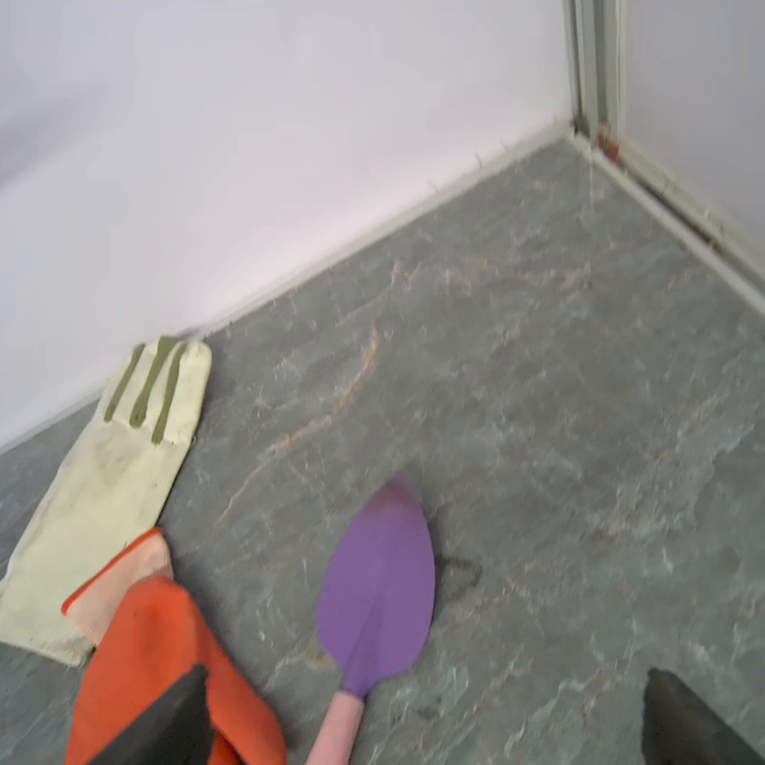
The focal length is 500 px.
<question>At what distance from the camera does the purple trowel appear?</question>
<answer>28.1 centimetres.</answer>
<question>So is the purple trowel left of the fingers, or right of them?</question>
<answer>From what I can see, left.</answer>
